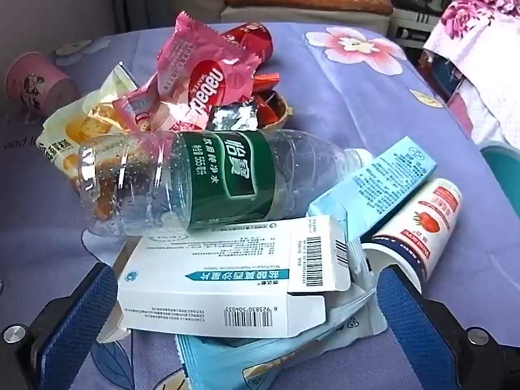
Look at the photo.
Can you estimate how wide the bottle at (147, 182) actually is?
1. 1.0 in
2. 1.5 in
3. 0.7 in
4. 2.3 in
4

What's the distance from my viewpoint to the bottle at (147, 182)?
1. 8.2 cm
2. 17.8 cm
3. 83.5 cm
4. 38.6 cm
2

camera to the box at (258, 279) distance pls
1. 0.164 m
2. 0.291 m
1

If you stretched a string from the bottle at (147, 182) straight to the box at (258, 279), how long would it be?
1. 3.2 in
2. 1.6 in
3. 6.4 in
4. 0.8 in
1

